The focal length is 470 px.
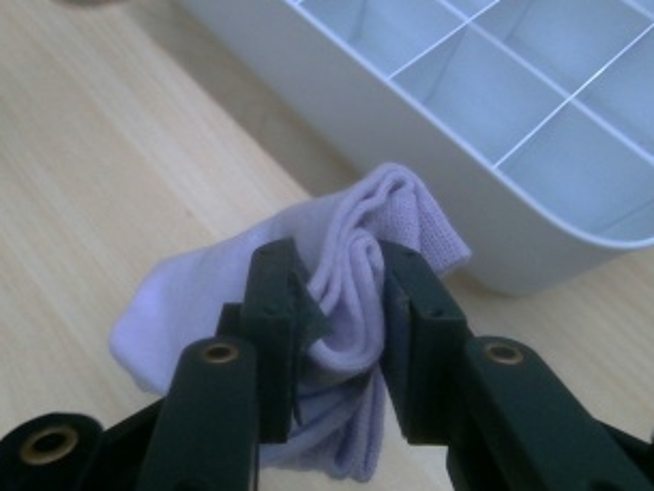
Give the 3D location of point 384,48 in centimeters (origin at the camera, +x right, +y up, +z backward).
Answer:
(3.5, 12.1, -28.8)

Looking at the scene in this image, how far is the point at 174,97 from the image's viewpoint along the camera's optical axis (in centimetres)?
26.7

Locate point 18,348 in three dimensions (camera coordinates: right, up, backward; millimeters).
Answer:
(-146, -49, -208)

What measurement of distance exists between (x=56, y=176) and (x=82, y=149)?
0.069ft

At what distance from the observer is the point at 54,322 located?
21.4 cm

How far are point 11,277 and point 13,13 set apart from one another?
0.577ft

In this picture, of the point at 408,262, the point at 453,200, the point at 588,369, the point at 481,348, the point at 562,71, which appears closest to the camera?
the point at 481,348

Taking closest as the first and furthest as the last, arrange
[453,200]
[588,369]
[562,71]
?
[453,200], [588,369], [562,71]

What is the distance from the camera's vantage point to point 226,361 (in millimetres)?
64

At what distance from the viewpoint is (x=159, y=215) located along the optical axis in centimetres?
24.0

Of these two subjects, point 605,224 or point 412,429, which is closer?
point 412,429

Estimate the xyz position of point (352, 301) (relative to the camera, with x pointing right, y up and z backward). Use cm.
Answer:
(0.5, -1.0, -8.7)

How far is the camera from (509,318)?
0.793 feet

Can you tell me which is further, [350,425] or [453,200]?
[453,200]

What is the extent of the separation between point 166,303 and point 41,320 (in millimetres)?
134

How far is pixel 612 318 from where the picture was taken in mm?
248

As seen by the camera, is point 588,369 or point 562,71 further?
point 562,71

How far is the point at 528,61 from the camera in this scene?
30.2cm

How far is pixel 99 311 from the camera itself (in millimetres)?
219

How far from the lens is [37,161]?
24.3cm

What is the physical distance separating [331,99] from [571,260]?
12.5cm

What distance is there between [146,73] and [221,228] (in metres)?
0.111

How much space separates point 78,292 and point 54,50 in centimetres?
15.6
